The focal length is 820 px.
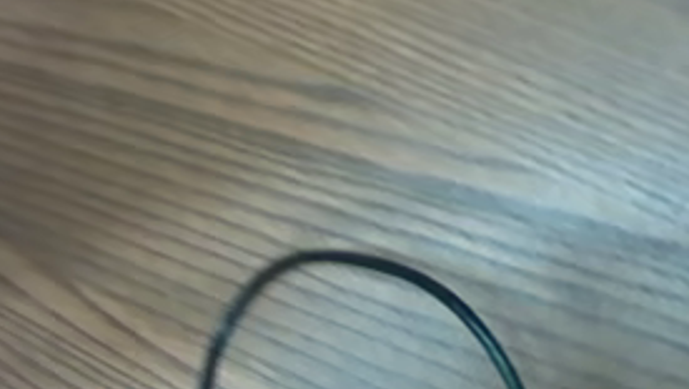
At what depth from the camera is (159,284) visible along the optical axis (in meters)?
0.347

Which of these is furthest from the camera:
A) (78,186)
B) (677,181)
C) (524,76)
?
(78,186)

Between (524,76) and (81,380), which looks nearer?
(524,76)

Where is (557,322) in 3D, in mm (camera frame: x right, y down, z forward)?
(81, 48, 301)

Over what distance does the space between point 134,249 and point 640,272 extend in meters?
0.205

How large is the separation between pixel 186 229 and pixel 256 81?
0.222 ft

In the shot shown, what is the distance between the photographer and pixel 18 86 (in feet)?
1.235

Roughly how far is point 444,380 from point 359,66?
0.130 metres

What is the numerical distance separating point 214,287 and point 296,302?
3.6 centimetres

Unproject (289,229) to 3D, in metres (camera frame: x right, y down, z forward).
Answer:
(-0.021, 0.014, 0.334)

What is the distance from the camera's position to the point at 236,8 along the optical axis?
35.3 cm

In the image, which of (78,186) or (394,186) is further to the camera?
(78,186)

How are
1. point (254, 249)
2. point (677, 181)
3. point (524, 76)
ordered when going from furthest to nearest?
point (254, 249), point (524, 76), point (677, 181)

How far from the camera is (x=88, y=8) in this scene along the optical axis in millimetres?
372

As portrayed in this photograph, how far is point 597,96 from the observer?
306 millimetres

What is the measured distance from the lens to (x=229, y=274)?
13.35 inches

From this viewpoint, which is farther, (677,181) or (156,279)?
(156,279)

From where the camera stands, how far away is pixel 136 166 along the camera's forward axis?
35.6 cm

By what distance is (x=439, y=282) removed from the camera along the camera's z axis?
1.031 feet

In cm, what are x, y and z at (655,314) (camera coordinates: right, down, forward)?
(11.6, 4.5, 29.1)

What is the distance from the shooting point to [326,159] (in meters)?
0.334

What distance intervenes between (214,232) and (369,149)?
0.073 meters

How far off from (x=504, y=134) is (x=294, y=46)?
0.096 metres
